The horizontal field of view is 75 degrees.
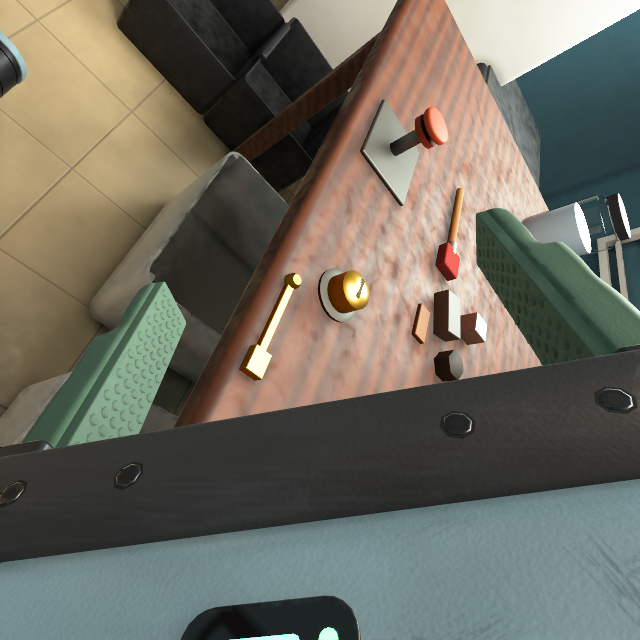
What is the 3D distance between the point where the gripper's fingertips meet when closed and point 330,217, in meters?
0.402

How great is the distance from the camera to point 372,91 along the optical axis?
68.1 cm

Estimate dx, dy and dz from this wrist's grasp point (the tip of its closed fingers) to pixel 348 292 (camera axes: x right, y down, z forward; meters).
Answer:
(0.033, -0.014, 0.327)

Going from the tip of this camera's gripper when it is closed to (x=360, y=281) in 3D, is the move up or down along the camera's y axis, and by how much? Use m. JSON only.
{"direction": "up", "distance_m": 0.028}

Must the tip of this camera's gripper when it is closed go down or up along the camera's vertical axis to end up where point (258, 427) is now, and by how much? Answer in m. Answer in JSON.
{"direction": "down", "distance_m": 0.035}

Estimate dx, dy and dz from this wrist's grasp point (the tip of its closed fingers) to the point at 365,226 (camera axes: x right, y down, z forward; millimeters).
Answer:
(65, -115, 440)

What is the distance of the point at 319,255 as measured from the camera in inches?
19.98

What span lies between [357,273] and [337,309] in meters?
0.049

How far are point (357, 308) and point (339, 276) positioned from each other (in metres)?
0.043

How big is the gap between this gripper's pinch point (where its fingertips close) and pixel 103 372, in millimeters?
77

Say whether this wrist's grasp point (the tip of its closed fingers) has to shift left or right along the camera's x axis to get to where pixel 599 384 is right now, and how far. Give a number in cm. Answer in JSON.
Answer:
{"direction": "right", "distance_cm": 3.9}

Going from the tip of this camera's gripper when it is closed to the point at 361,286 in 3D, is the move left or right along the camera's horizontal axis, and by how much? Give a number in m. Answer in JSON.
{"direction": "right", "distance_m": 0.049}

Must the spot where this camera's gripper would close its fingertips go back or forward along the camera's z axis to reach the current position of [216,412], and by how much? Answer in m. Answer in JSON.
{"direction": "forward", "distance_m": 0.216}

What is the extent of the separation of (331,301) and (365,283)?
1.86 inches

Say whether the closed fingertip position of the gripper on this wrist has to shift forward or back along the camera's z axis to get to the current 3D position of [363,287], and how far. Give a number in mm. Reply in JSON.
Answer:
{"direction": "forward", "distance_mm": 343}

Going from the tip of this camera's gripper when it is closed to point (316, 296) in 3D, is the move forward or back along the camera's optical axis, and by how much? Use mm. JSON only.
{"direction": "forward", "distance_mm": 338}

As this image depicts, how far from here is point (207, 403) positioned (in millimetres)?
369

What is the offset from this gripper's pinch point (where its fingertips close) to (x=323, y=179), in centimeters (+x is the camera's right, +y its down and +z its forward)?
(0.5, -16.6, 39.3)

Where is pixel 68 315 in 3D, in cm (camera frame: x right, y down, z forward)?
(-64.3, -1.2, 106.9)

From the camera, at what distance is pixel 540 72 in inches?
85.33
